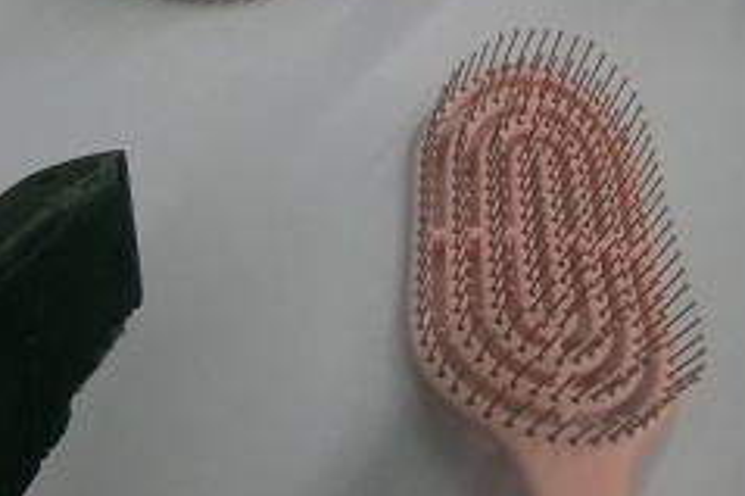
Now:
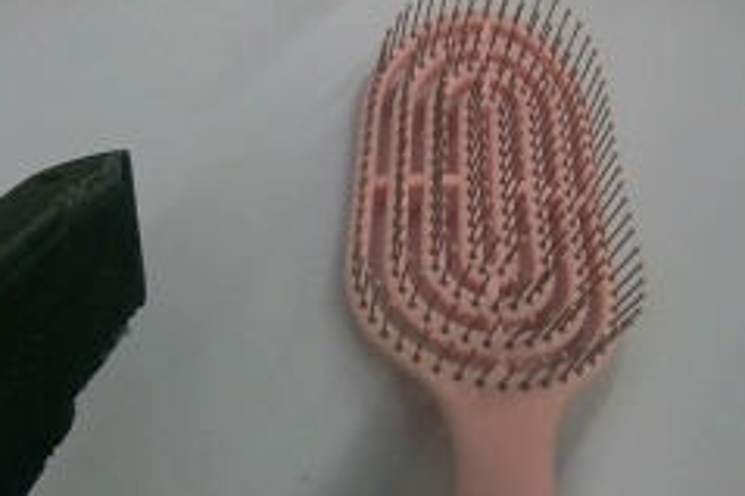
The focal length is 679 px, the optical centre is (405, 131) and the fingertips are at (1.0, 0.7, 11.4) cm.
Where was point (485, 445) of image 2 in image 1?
out of view
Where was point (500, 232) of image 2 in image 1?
[558, 286]
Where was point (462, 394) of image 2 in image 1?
[535, 449]
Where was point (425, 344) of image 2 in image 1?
[495, 398]
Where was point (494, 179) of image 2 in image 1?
[549, 233]
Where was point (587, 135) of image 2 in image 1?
[636, 189]
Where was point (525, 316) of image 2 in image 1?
[587, 370]
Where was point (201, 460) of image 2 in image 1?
out of view
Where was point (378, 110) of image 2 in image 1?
[433, 162]
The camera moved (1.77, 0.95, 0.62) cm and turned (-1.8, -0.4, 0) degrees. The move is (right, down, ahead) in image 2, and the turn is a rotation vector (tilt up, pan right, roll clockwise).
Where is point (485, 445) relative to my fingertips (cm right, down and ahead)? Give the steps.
In image 1: out of view, so can't triangulate
Depth ≈ 13.6 cm
Right of the camera = (x − centre x) × depth / focal length = (485 − 405) × 13.6 / 679 = 1.6 cm
Down from the camera = (y − centre y) × depth / focal length = (445 − 131) × 13.6 / 679 = 6.3 cm
From the fingertips = (right, down, depth) − fingertips = (1.6, 6.3, 13.6) − (1.0, 0.7, 11.4) = (0.6, 5.6, 2.2) cm
Between the fingers? no
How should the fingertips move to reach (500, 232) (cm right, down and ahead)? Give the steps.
In image 1: (558, 286)
Lens distortion: small
With the camera's turn undone = (558, 286) rotated by (1.8, 0.4, 0) degrees = (562, 264)
Shift in x = 562 − 500 = 62 px
Pixels from centre = 562 − 405 = 157 px
Depth = (focal length × move right − pixels from centre × move ahead) / shift = (679 × 1.77 − 157 × 0.62) / 62 = (1201.83 − 97.34) / 62 = 1104.49 / 62 = 17.8 cm
Right of the camera = (x − centre x) × depth / focal length = (500 − 405) × 17.8 / 679 = 2.5 cm
Down from the camera = (y − centre y) × depth / focal length = (232 − 131) × 17.8 / 679 = 2.6 cm
From the fingertips = (right, down, depth) − fingertips = (2.5, 2.6, 17.8) − (1.0, 0.7, 11.4) = (1.5, 1.9, 6.4) cm
Between the fingers? no
